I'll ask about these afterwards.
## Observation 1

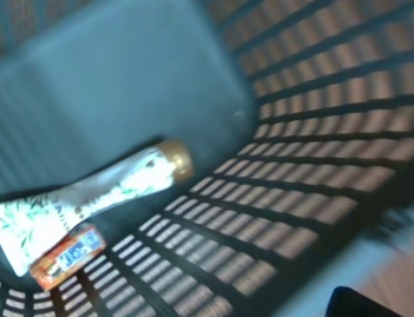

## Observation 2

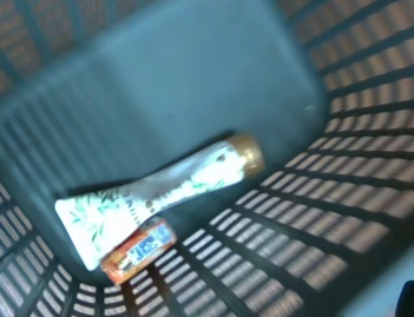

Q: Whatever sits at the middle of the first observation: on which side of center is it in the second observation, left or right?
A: right
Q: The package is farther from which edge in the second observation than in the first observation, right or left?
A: left
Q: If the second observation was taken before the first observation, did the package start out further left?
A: no
